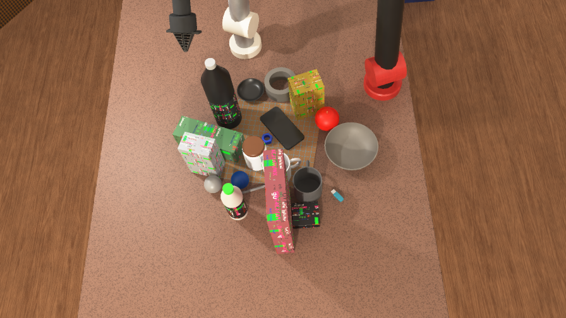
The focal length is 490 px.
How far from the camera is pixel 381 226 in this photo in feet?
4.780

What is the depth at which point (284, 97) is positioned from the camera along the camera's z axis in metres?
1.645

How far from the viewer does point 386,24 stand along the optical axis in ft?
4.546

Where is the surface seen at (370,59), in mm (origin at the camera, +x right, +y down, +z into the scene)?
(277, -315, 1549)

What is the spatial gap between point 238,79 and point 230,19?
0.206 meters

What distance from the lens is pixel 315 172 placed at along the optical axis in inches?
57.92

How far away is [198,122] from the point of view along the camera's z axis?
1567 millimetres

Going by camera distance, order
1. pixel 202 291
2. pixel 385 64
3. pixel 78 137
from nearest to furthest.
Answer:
pixel 202 291, pixel 385 64, pixel 78 137

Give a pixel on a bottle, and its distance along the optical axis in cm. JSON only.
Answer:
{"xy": [234, 202], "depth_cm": 137.4}

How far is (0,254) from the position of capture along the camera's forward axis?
8.174ft

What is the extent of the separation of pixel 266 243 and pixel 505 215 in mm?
1468

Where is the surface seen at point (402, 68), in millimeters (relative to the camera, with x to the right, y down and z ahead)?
(374, -285, 1540)

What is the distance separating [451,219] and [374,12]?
44.83 inches

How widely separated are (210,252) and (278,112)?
1.674 feet

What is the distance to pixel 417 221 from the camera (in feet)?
4.773

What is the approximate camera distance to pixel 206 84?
4.660 ft

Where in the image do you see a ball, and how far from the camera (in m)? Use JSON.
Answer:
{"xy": [240, 179], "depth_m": 1.493}

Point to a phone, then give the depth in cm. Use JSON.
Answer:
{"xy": [282, 128], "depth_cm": 161.2}

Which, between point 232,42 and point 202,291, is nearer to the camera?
point 202,291

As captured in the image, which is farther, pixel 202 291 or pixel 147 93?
pixel 147 93
